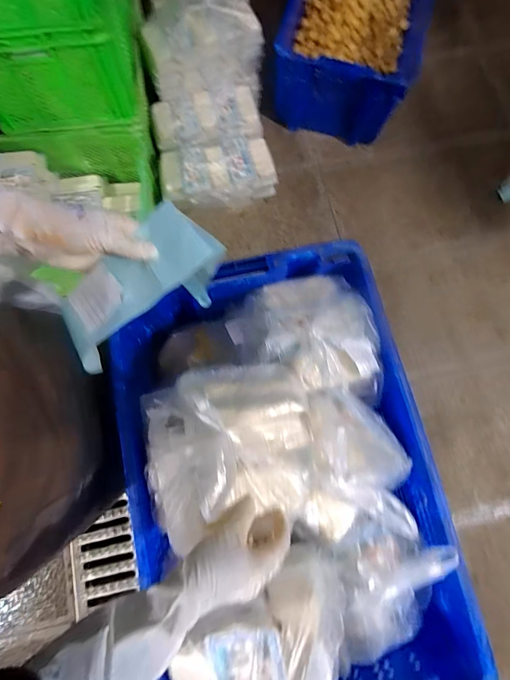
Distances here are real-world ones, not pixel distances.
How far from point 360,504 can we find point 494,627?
88.5 cm

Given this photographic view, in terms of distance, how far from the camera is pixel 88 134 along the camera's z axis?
95.5 centimetres

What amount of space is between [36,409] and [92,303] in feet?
0.452

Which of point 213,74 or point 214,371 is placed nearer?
point 214,371

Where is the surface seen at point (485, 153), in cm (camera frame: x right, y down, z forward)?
(85.0, -70.8, 130.7)

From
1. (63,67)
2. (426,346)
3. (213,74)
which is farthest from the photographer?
(426,346)

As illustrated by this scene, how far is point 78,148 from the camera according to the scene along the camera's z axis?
98.3cm

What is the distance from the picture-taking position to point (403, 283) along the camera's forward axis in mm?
1205

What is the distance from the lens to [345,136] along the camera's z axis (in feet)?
4.132

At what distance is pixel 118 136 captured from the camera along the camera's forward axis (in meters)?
0.967

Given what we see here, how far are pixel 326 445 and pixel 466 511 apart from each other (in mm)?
923

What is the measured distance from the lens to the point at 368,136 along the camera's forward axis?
125.0cm

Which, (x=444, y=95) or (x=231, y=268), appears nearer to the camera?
(x=231, y=268)

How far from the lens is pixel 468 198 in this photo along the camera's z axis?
1.269 m

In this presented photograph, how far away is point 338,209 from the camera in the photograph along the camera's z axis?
4.105 feet

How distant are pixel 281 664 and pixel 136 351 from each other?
1.511ft

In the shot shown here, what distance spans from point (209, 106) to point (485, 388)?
1262 millimetres

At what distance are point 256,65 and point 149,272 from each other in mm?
1102

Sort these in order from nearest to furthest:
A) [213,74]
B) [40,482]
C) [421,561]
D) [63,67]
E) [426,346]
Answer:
[40,482]
[421,561]
[63,67]
[213,74]
[426,346]

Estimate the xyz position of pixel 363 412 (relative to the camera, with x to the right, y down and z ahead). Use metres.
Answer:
(0.169, 0.105, 0.589)

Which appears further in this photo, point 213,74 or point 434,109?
point 434,109

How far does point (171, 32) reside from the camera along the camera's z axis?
938 mm

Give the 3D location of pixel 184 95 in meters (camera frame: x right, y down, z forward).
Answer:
(-0.228, -0.794, 1.067)
